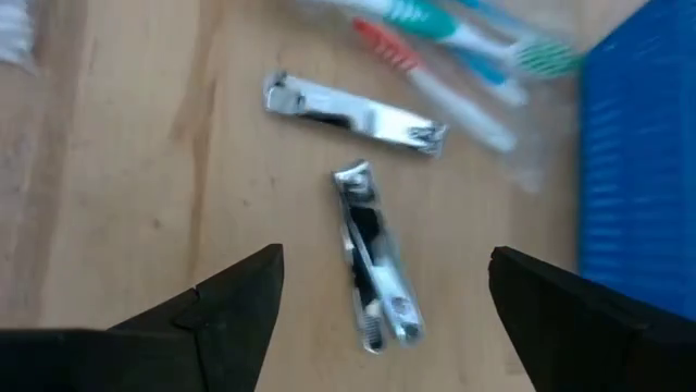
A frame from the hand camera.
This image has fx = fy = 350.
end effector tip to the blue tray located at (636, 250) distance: 11.7 centimetres
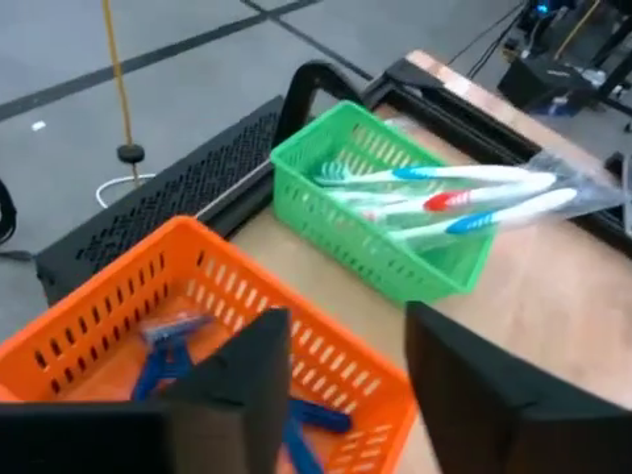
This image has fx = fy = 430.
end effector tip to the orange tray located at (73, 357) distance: 13.5 centimetres
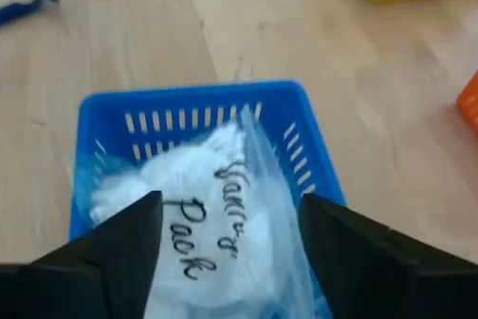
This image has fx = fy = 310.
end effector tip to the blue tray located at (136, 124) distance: 7.4 centimetres
